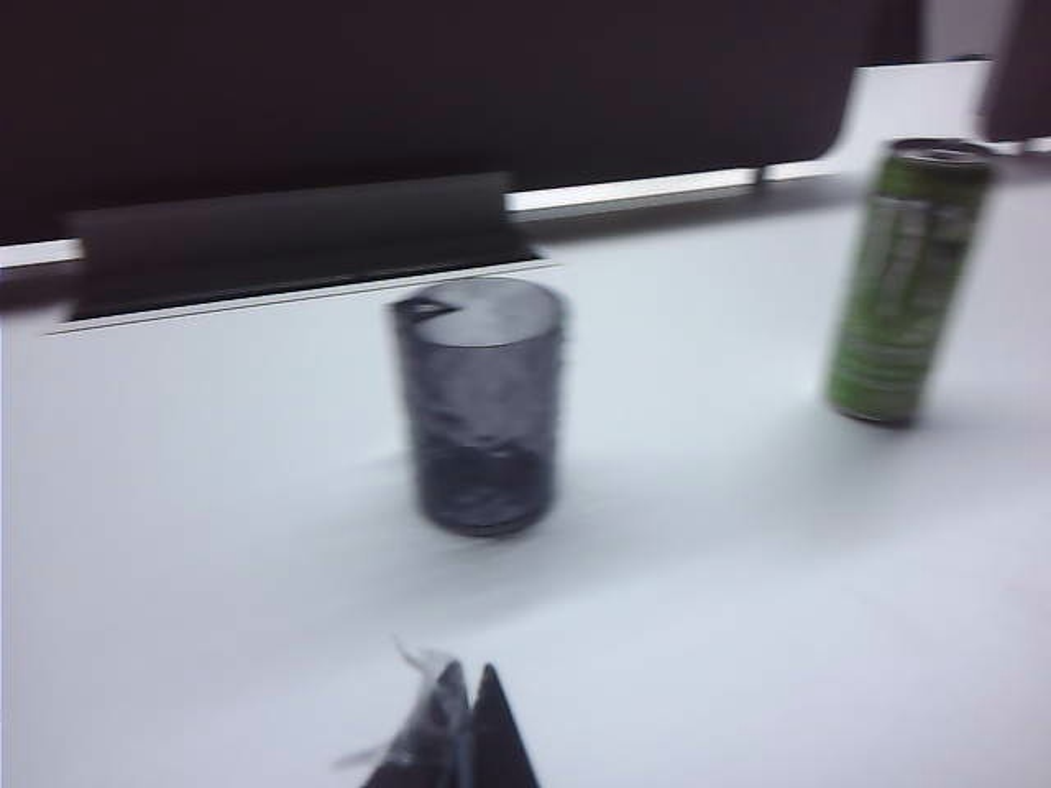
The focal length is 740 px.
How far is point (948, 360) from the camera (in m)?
0.49
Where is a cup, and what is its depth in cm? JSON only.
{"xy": [480, 403], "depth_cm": 30.7}
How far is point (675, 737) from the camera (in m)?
0.26
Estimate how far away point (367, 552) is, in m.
0.33
